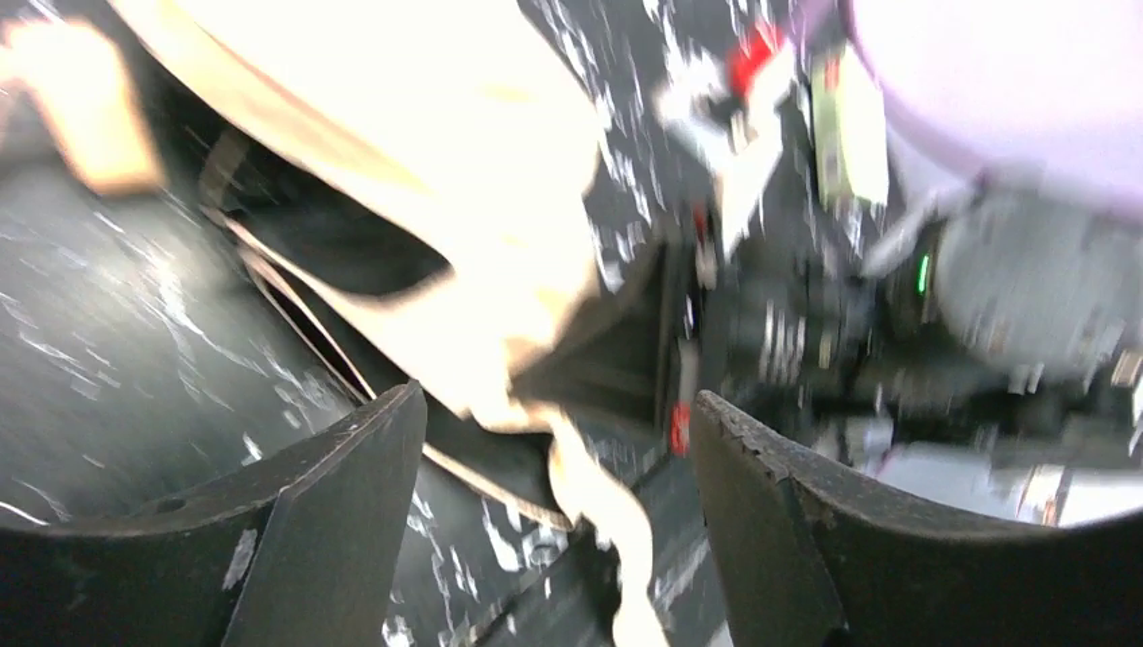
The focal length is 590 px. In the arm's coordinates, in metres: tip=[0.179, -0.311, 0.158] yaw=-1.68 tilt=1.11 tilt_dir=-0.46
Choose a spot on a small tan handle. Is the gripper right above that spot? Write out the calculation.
Small tan handle: pixel (65, 59)
Spot straight below the gripper: (375, 398)
Error right in the picture: about -0.115 m
Error up in the picture: about 0.104 m
Picture right, in the arm's axes = (cos(yaw), sin(yaw)) = (cos(-1.68), sin(-1.68)) = (-0.109, -0.994)
Picture up, in the arm's axes = (-sin(yaw), cos(yaw)) = (0.994, -0.109)
Move = error right * picture right + error up * picture up = -0.115 * (-0.109, -0.994) + 0.104 * (0.994, -0.109) = (0.116, 0.103) m
Goal = tip + move = (0.179, -0.311) + (0.116, 0.103) = (0.295, -0.208) m
Distance to move = sqrt(0.116^2 + 0.103^2) = 0.155 m
Lined up (within 0.02 m)? 0.155 >= 0.02, so no
